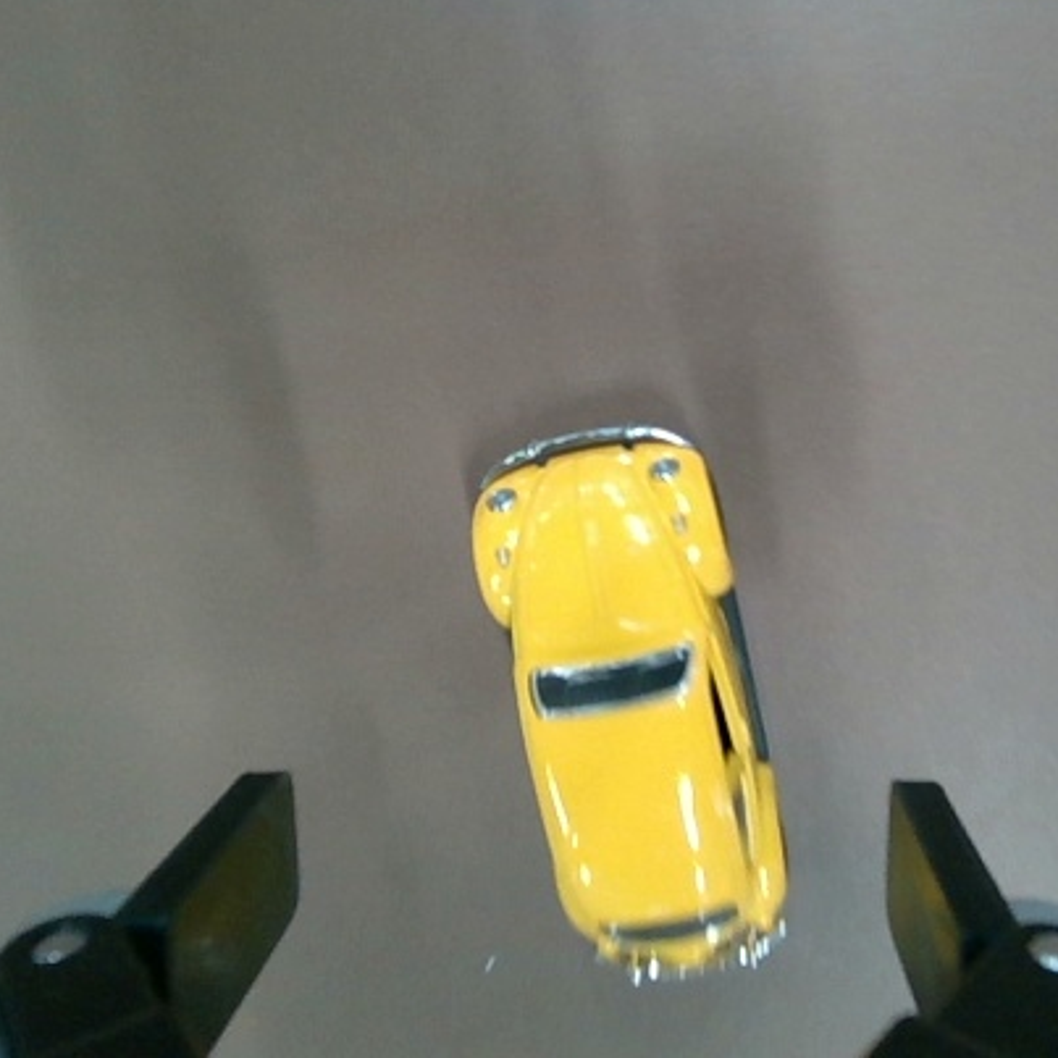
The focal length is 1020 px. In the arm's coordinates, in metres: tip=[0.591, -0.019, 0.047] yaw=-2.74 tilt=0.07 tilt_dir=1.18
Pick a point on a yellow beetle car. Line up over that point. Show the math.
Yellow beetle car: at (628, 707)
Spot straight below the gripper: (607, 769)
Offset right in the image: about 0.004 m
Offset up in the image: about 0.011 m
Image right, in the arm's axes = (cos(yaw), sin(yaw)) = (cos(-2.74), sin(-2.74)) = (-0.920, -0.391)
Image up, in the arm's axes = (-sin(yaw), cos(yaw)) = (0.391, -0.920)
Move = offset right * image right + offset up * image up = 0.004 * (-0.920, -0.391) + 0.011 * (0.391, -0.920) = (0.001, -0.012) m
Target = tip + move = (0.591, -0.019) + (0.001, -0.012) = (0.592, -0.031) m
Distance to move = sqrt(0.001^2 + (-0.012)^2) = 0.012 m
Lined up already (within 0.02 m)? 0.012 < 0.02, so yes
